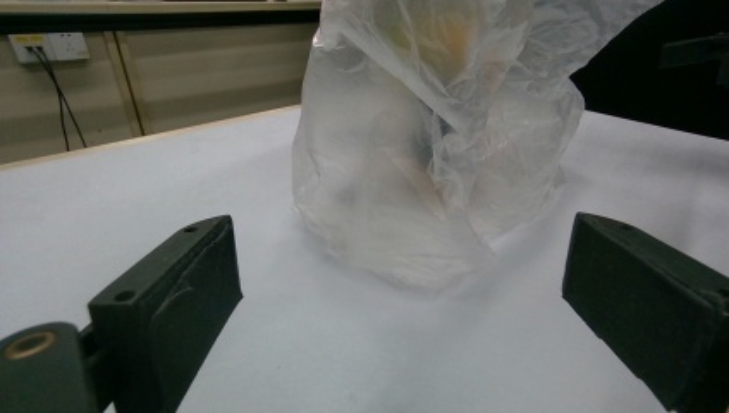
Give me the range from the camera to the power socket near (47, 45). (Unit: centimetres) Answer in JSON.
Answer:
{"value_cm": 115.6}
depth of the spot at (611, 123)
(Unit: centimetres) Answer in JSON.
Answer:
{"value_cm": 52.9}
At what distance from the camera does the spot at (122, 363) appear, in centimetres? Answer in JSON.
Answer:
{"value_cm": 6.2}
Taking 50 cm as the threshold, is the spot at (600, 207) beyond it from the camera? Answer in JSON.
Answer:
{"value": false}
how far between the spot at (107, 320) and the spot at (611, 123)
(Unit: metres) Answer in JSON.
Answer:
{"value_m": 0.627}
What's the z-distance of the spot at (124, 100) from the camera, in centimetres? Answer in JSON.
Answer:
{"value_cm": 138.1}
